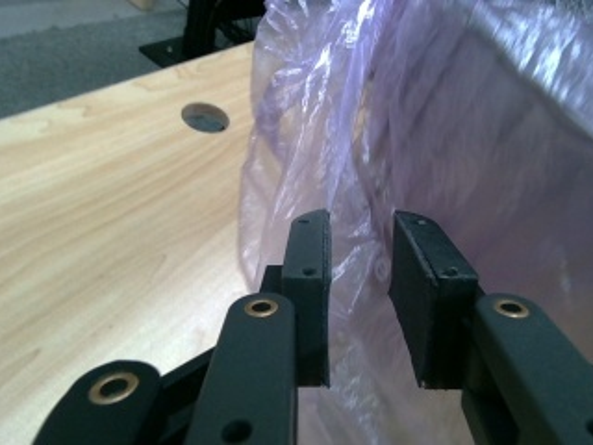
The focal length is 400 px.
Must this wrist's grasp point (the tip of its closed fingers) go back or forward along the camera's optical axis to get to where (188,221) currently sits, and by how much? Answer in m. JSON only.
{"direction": "forward", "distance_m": 0.229}

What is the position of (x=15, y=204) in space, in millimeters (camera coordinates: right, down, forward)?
(-204, -13, 307)

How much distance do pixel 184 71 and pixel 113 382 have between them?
18.42 inches

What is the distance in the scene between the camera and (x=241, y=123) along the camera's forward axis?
17.50 inches

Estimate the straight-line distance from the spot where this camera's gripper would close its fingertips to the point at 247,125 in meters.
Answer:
0.36

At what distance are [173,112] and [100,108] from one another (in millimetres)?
66

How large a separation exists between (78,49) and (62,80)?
0.669ft

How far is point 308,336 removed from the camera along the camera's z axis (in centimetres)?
8.0

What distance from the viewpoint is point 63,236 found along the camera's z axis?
0.992 ft

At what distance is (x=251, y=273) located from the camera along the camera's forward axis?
32.0 cm

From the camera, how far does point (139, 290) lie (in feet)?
0.96

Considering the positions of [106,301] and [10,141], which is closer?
[106,301]

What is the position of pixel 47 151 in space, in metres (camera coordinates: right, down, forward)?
(-0.205, -0.059, 0.347)

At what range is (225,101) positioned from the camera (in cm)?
46.1

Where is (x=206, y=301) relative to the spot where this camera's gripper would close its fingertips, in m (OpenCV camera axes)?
(-0.084, 0.050, 0.189)

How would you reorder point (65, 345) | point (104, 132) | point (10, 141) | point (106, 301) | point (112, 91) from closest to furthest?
1. point (65, 345)
2. point (106, 301)
3. point (10, 141)
4. point (104, 132)
5. point (112, 91)

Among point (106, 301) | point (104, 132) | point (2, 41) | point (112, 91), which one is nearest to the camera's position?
point (106, 301)

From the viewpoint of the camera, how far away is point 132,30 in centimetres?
165.7

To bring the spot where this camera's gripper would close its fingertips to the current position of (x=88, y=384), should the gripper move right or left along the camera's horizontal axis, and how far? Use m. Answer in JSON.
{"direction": "left", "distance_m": 0.048}

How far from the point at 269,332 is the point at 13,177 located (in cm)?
33.5

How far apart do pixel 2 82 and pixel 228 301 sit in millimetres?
1366

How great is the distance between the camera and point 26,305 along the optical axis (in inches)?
10.46

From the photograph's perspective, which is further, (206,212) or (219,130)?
(219,130)

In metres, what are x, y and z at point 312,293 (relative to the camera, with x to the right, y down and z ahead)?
(0.003, 0.014, 0.079)

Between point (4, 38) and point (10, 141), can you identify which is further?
point (4, 38)

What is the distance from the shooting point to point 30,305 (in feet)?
0.87

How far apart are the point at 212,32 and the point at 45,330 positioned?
4.956ft
